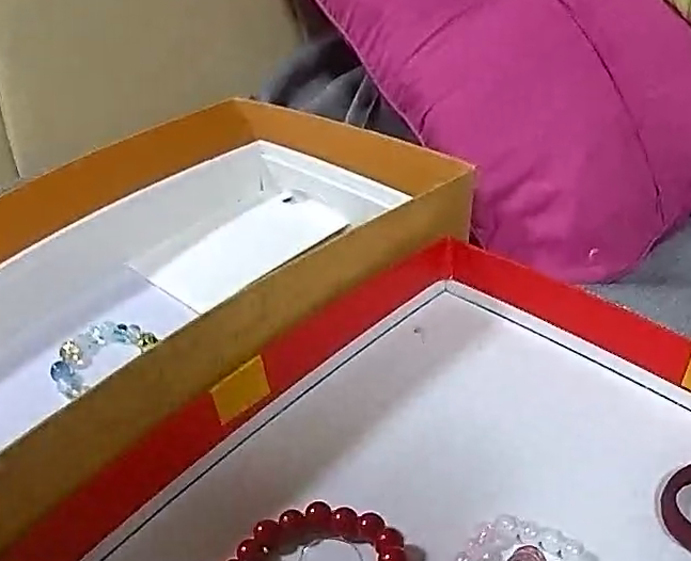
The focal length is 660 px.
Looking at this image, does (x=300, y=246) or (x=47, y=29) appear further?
(x=47, y=29)

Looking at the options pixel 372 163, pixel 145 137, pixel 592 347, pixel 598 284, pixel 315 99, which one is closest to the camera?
pixel 592 347

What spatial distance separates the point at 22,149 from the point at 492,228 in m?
0.295

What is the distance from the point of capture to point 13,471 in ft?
0.589

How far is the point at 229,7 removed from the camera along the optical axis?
1.555ft

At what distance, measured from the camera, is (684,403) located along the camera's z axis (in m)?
0.243

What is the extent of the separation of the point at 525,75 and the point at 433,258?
0.432 feet

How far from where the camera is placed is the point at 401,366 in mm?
276

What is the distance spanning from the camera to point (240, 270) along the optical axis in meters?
0.338

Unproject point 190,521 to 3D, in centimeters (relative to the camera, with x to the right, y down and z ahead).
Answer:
(-5.8, 8.2, 21.9)

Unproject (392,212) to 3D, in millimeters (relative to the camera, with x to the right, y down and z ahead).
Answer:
(20, -29, 284)

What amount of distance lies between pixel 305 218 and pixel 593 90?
180 mm

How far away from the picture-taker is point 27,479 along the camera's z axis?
0.184 m

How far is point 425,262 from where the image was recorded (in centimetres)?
30.3

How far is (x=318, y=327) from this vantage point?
26.6 centimetres

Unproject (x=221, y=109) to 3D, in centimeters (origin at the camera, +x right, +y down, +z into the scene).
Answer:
(-8.6, -11.6, 42.7)

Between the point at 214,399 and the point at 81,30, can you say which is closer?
the point at 214,399

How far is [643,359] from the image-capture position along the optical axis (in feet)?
0.833

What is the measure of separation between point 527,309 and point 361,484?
11.8 cm

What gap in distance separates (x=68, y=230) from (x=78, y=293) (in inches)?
1.35

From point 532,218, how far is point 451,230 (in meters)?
0.048

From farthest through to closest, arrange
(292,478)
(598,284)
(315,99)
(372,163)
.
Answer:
1. (315,99)
2. (372,163)
3. (598,284)
4. (292,478)

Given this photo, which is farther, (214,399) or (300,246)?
(300,246)
